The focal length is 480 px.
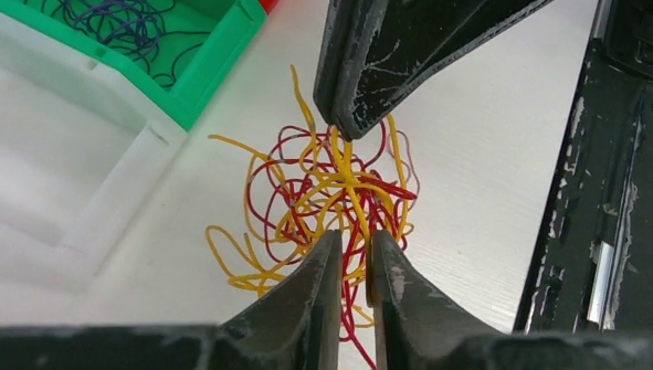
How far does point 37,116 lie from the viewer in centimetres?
37.4

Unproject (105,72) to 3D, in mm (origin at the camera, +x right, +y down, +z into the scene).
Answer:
(-138, -71, 308)

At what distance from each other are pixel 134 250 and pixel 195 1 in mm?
208

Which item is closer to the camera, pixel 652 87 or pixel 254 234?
pixel 254 234

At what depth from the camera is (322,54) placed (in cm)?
12.7

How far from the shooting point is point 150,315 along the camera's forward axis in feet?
1.11

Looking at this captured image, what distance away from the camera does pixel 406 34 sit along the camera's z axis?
4.95 inches

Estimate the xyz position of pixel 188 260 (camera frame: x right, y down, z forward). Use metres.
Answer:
(-0.099, 0.054, 0.352)

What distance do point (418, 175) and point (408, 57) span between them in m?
0.27

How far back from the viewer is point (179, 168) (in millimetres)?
373

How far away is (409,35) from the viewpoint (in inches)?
4.98

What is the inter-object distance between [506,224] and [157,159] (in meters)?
0.28

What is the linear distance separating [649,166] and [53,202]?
500 mm

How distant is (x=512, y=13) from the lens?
0.14 metres

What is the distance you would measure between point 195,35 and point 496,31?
1.067 feet

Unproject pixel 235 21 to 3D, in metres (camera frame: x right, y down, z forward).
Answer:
(-0.070, -0.127, 0.374)

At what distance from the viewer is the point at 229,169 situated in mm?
377

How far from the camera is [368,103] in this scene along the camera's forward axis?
0.13 metres

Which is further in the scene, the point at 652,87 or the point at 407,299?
the point at 652,87

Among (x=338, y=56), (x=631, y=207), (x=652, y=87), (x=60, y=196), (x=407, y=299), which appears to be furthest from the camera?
(x=652, y=87)

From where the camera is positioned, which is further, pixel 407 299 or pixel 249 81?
pixel 249 81

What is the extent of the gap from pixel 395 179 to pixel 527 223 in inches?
4.69

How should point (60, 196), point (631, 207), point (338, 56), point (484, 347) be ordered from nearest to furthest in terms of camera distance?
point (484, 347) < point (338, 56) < point (60, 196) < point (631, 207)
